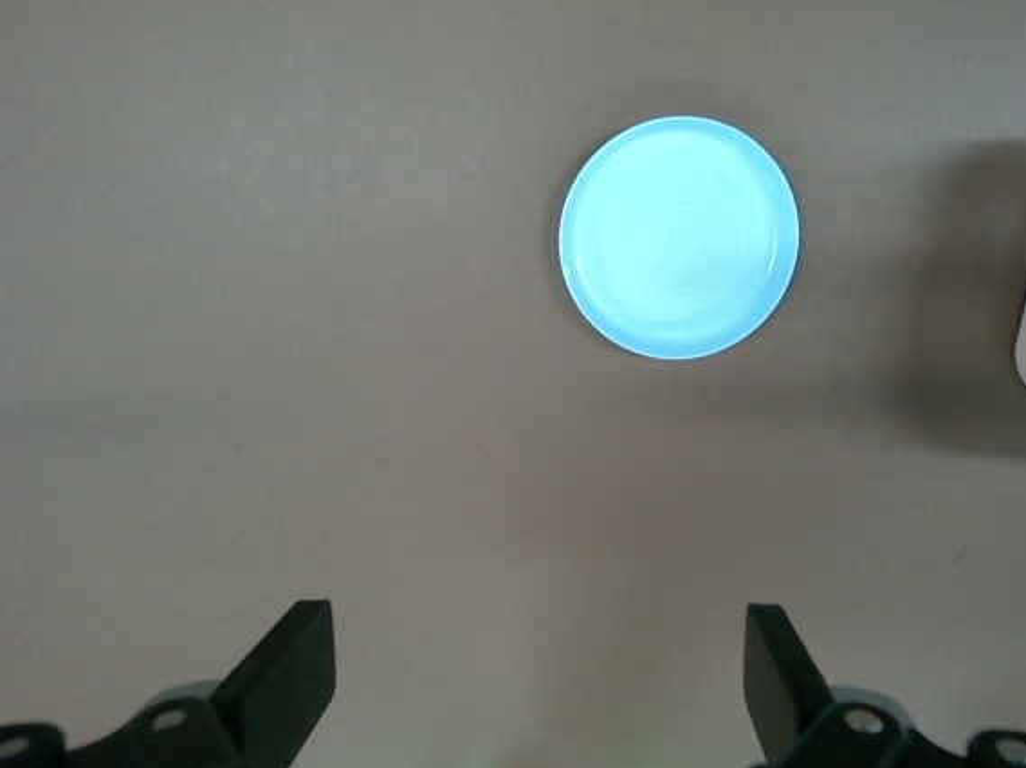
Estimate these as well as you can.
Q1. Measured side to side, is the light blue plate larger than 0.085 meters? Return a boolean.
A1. True

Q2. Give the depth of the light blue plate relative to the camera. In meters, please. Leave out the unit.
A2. 0.551

